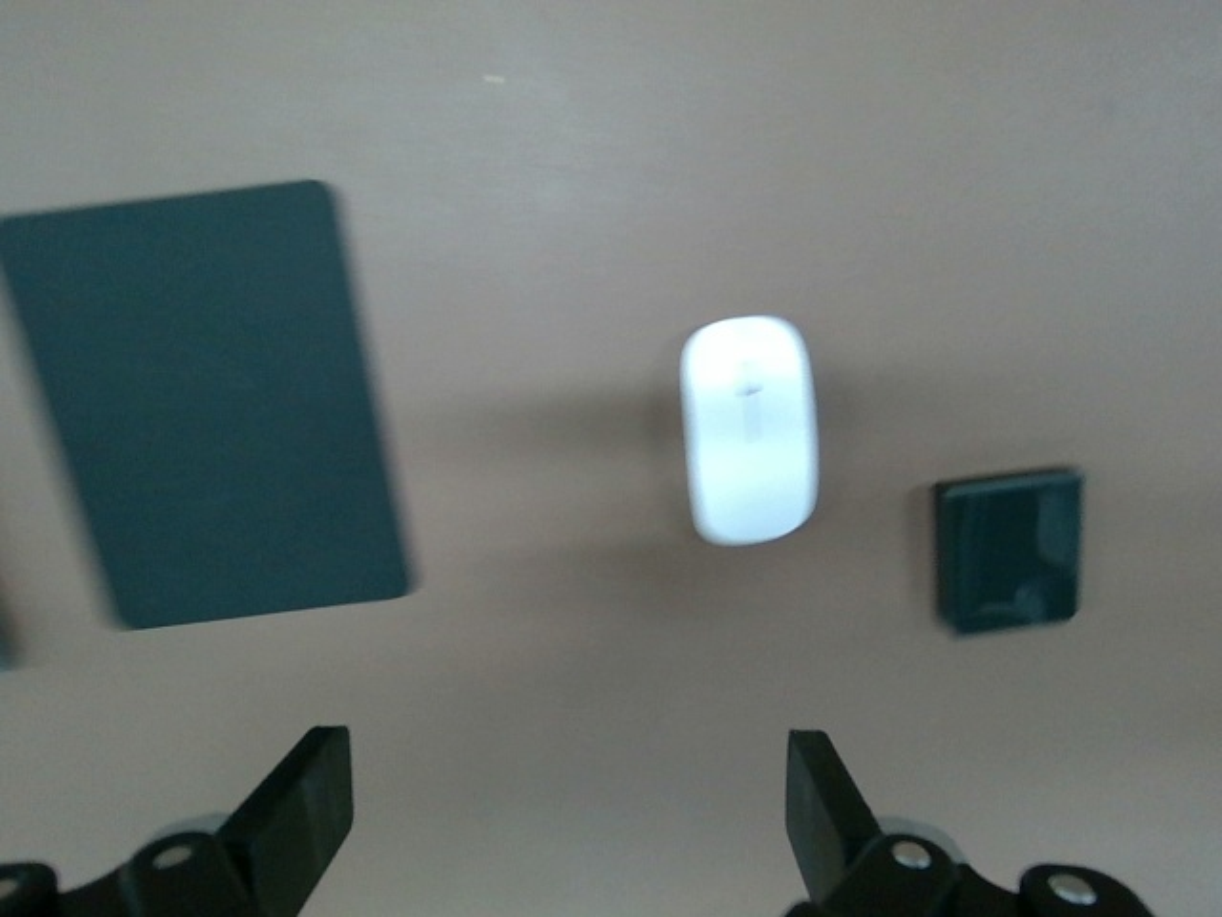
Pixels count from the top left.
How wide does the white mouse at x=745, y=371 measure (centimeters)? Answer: About 6.3 cm, judging by the image.
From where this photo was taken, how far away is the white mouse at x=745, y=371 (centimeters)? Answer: 35.2 cm, roughly.
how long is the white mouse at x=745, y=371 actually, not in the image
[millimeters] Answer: I'd say 113 mm.
